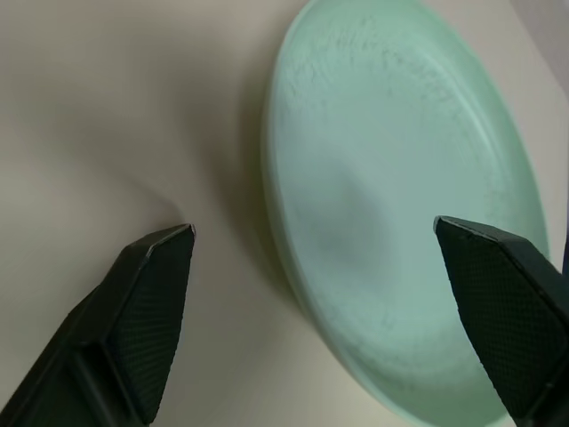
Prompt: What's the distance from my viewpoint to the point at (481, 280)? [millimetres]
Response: 80mm

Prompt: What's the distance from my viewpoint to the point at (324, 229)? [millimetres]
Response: 134mm

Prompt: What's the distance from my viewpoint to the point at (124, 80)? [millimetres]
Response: 106mm

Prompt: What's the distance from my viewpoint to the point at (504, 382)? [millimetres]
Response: 72mm

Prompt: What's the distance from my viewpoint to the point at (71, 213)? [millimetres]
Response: 91mm

